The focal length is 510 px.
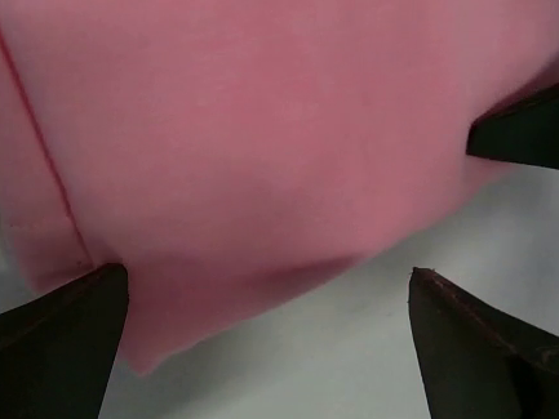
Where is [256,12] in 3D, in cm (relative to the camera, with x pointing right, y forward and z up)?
(-0.6, 14.0, 5.4)

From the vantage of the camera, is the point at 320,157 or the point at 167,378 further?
the point at 167,378

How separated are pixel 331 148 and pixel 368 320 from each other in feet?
0.37

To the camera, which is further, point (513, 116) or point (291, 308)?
point (291, 308)

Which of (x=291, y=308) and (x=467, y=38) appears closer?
(x=467, y=38)

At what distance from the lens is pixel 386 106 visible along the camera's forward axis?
0.17 m

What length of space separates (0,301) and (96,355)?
3.8cm

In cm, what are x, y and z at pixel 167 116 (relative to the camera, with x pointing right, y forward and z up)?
(-3.0, 13.6, 2.5)

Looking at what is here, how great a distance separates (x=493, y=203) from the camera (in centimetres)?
28.1

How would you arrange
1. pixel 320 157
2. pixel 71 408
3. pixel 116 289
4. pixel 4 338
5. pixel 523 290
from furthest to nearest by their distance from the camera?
pixel 523 290 → pixel 320 157 → pixel 116 289 → pixel 71 408 → pixel 4 338

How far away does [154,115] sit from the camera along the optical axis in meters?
0.13

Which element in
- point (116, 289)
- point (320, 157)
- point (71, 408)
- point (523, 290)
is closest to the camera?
point (71, 408)

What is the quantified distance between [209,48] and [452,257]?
0.624 ft

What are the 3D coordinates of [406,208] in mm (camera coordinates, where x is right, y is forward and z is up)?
(48, 192, 0)

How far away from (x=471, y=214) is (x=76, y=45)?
0.22 meters

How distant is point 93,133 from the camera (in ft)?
0.42

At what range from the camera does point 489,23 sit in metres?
0.19

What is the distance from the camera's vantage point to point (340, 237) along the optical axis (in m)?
0.18

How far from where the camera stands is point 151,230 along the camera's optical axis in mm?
144

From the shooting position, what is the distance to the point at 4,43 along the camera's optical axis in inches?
4.55

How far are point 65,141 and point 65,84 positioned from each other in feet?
0.05

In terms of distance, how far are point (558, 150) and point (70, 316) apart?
0.587ft

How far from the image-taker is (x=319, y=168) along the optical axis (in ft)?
0.54
